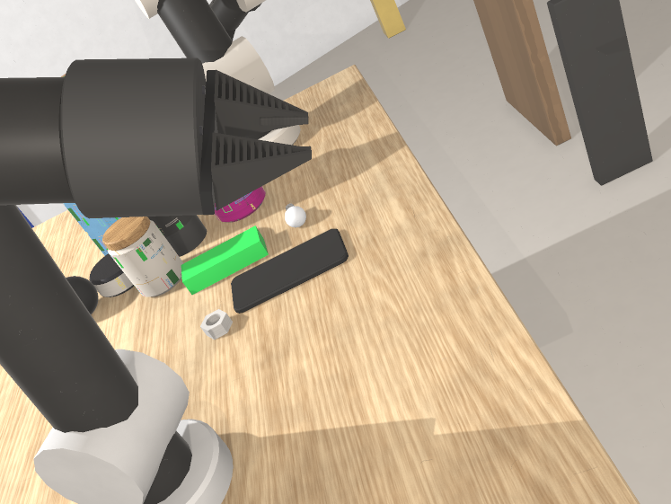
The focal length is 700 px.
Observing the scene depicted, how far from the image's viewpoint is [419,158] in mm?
2822

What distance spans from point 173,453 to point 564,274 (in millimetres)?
1562

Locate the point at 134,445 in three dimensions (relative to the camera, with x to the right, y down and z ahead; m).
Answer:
(-0.169, 0.163, 0.594)

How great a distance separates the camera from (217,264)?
37.71 inches

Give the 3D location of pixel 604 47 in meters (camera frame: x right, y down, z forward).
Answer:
(0.757, -0.575, 1.964)

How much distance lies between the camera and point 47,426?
88.0 centimetres

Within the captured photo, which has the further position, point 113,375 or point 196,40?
point 196,40

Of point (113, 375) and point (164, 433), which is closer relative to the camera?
point (113, 375)

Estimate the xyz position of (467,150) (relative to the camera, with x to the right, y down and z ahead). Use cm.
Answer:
(51.1, -39.3, 271.5)

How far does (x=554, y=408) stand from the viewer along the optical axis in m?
0.585

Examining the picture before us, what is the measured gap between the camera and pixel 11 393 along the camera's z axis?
97.7 centimetres

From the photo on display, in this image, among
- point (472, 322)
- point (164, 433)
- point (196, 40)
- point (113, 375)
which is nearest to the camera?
point (113, 375)

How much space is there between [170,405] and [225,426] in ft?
0.379

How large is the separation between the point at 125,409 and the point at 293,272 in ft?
1.107

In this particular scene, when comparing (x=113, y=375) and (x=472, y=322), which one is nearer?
(x=113, y=375)

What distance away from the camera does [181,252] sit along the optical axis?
1070mm

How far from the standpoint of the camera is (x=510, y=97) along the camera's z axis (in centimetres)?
278.0

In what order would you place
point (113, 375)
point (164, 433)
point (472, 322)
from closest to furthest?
point (113, 375), point (164, 433), point (472, 322)

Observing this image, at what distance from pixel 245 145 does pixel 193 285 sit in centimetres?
62.9

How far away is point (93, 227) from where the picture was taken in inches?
43.63

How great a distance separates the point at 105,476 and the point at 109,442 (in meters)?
0.032

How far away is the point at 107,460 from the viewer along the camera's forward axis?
0.572 m

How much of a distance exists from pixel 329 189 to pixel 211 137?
2.202 feet
